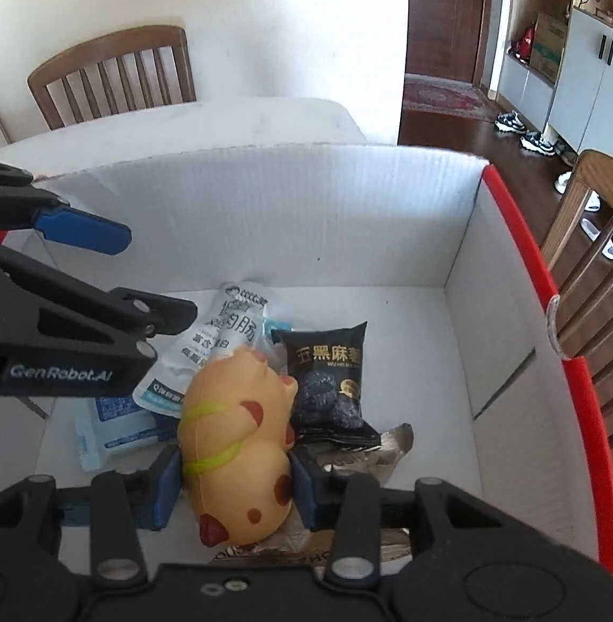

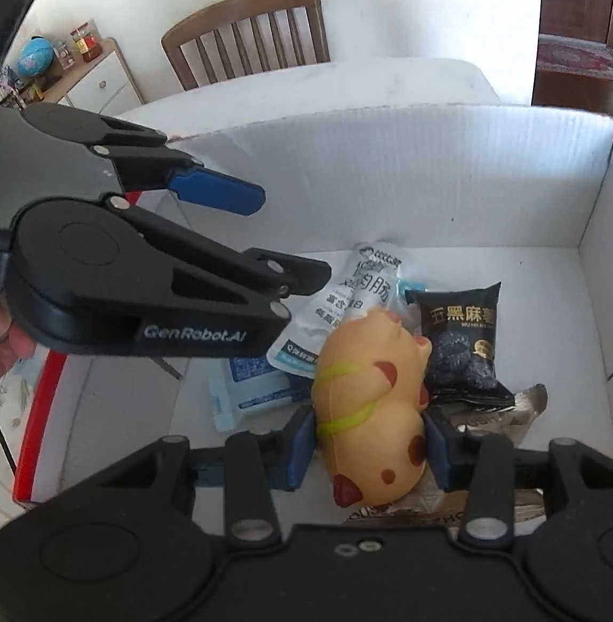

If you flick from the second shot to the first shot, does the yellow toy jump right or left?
Left
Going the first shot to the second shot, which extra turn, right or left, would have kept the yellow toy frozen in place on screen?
Right
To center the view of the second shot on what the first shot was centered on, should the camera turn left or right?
Right
